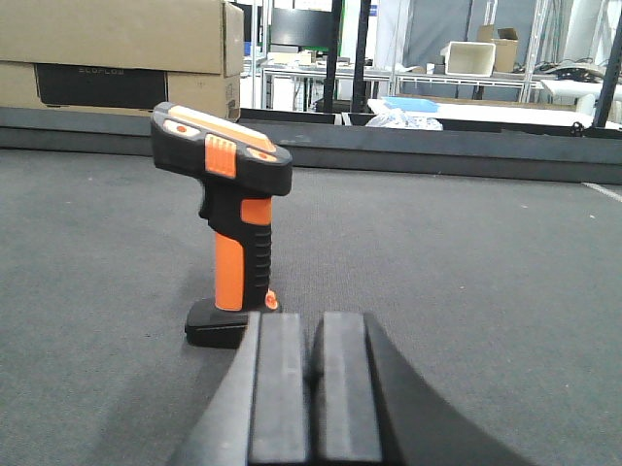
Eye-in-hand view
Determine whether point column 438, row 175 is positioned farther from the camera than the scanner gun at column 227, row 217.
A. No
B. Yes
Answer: B.
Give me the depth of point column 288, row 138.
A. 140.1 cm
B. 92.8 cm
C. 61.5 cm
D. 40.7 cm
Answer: B.
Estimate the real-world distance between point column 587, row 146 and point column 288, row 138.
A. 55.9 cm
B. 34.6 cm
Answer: A.
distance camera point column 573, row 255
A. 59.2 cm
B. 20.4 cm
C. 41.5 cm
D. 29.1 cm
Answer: A.
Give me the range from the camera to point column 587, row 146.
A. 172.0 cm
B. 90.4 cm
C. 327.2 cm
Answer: B.
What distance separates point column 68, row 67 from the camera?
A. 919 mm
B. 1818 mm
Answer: A.
